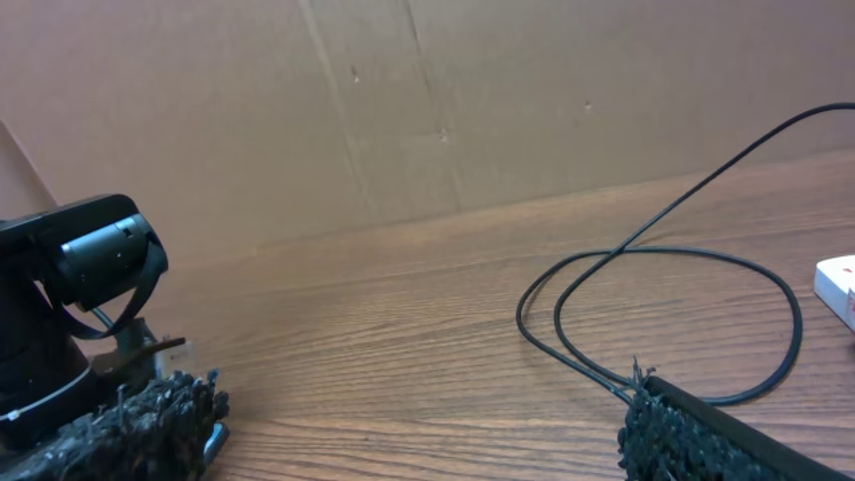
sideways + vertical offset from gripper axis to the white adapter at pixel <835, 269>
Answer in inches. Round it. It's 11 in to the right and 3 in down in the gripper's frame.
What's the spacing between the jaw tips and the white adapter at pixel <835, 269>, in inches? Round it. That's about 14 in.
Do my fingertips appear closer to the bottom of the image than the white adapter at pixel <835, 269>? Yes.
